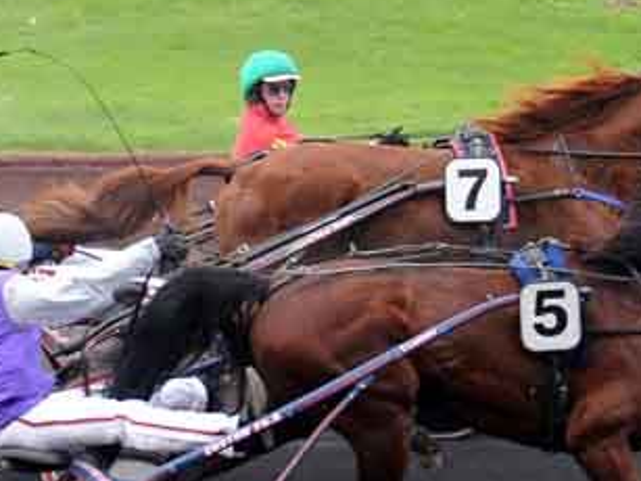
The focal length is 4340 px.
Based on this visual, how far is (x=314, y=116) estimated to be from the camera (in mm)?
30658

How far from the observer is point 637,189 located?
15.8 meters

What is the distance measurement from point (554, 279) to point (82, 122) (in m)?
17.9

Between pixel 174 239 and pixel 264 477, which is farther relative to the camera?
pixel 264 477

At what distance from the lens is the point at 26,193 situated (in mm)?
27403

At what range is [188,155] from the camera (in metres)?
28.1

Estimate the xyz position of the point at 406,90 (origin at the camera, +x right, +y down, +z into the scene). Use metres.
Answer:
(0.63, -1.11, 32.14)

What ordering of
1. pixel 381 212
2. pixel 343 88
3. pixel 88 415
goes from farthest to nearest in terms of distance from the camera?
pixel 343 88, pixel 381 212, pixel 88 415

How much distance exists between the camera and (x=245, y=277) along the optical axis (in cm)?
1290

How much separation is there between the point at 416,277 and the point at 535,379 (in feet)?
1.61

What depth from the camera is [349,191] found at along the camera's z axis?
16262 millimetres

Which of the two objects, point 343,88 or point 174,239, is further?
point 343,88

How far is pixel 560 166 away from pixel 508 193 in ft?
2.18

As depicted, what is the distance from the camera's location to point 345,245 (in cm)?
1531

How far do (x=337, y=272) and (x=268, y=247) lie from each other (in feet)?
4.61

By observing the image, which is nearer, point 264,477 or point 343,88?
point 264,477

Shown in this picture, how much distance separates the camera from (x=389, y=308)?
12.7m

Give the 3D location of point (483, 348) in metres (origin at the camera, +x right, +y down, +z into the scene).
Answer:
(0.48, 0.31, 12.69)

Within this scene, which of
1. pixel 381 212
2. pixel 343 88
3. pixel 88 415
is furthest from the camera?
pixel 343 88

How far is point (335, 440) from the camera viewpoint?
17697mm

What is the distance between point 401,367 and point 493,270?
511 millimetres

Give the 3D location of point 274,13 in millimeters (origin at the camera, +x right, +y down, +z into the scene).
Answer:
(-378, -1868, 35818)

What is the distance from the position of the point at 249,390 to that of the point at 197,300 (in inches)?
87.5
